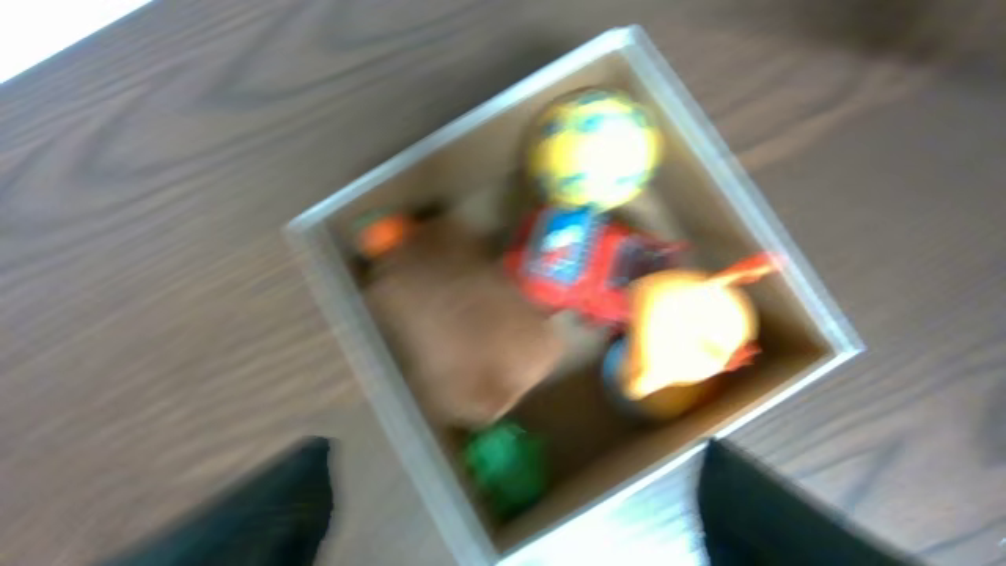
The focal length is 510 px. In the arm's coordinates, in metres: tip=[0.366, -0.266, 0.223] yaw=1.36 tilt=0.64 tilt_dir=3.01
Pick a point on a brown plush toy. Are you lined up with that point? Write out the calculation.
Brown plush toy: at (477, 340)
Where the gripper would land if lowered vertically: (524, 403)
Gap right in the image ≈ -0.020 m
Gap up in the image ≈ 0.033 m
Image right, in the arm's axes = (cos(yaw), sin(yaw)) = (cos(1.36), sin(1.36)) = (0.209, 0.978)
Image up, in the arm's axes = (-sin(yaw), cos(yaw)) = (-0.978, 0.209)
Move = gap right * image right + gap up * image up = -0.020 * (0.209, 0.978) + 0.033 * (-0.978, 0.209) = (-0.036, -0.013) m
Target = tip + move = (0.366, -0.266) + (-0.036, -0.013) = (0.330, -0.279) m
Distance to move = sqrt((-0.036)^2 + (-0.013)^2) = 0.038 m
Lined up (within 0.02 m)? 0.038 >= 0.02, so no
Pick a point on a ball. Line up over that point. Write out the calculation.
Ball: at (594, 140)
Where the gripper would land if lowered vertically: (524, 403)
Gap right in the image ≈ 0.036 m
Gap up in the image ≈ 0.133 m
Image right, in the arm's axes = (cos(yaw), sin(yaw)) = (cos(1.36), sin(1.36)) = (0.209, 0.978)
Image up, in the arm's axes = (-sin(yaw), cos(yaw)) = (-0.978, 0.209)
Move = gap right * image right + gap up * image up = 0.036 * (0.209, 0.978) + 0.133 * (-0.978, 0.209) = (-0.123, 0.063) m
Target = tip + move = (0.366, -0.266) + (-0.123, 0.063) = (0.243, -0.203) m
Distance to move = sqrt((-0.123)^2 + 0.063^2) = 0.138 m
Lined up before the move (within 0.02 m)? 0.138 >= 0.02, so no
